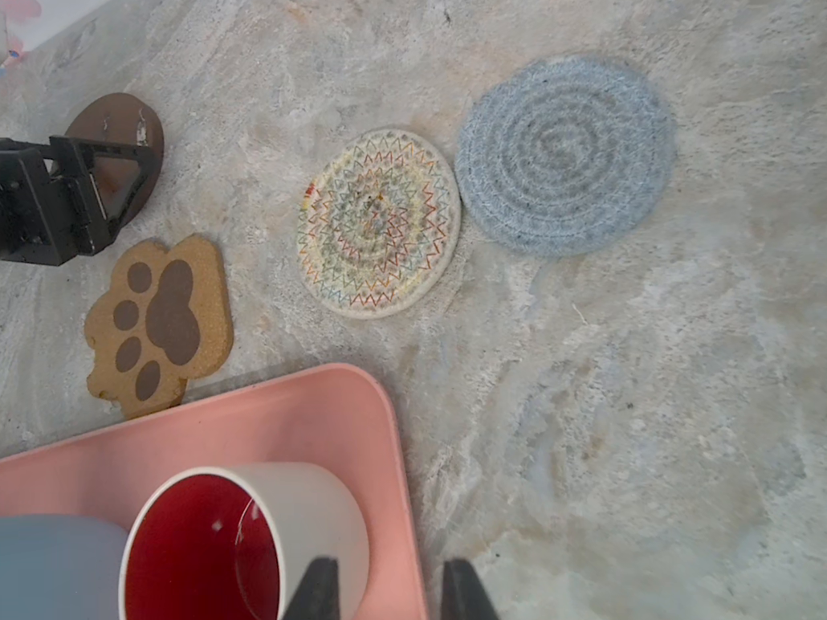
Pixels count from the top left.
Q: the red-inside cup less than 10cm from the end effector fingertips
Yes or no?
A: No
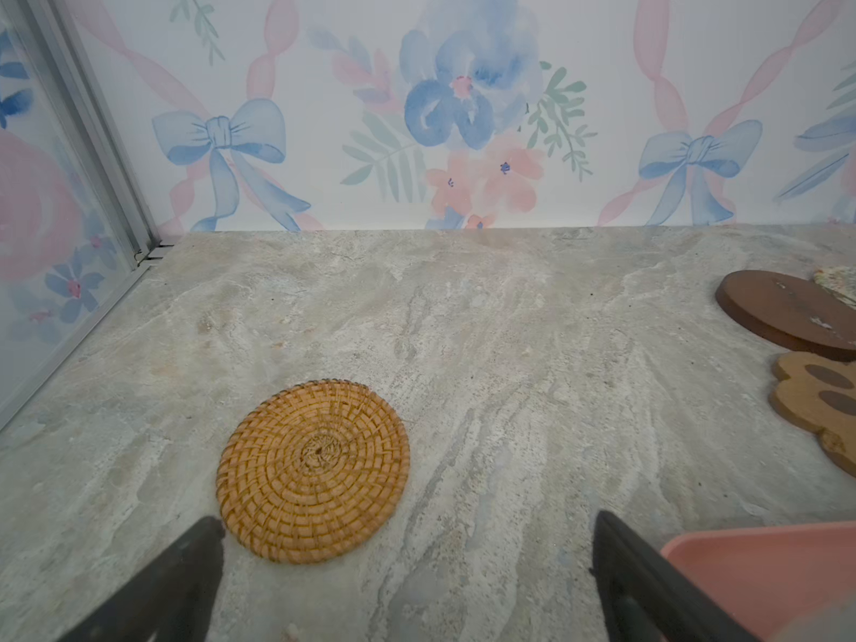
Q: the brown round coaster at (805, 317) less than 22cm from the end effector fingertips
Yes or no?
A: No
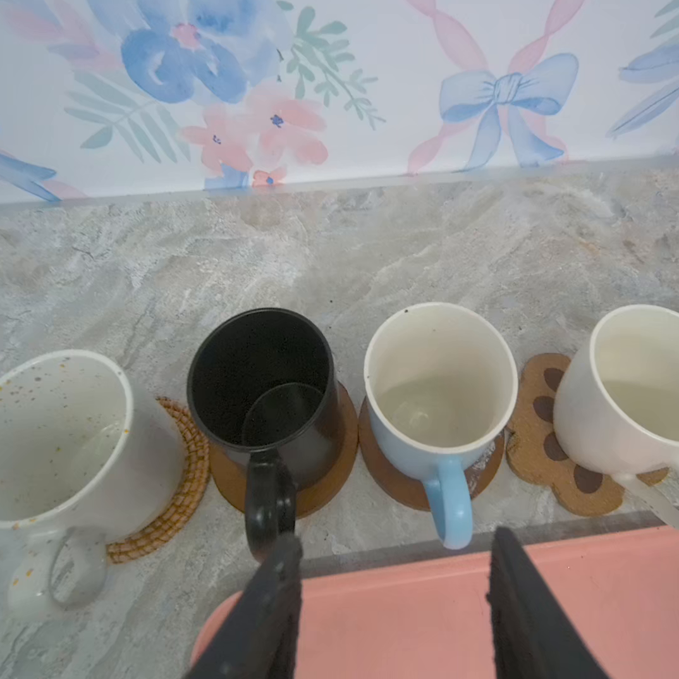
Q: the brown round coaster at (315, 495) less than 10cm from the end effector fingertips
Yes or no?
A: No
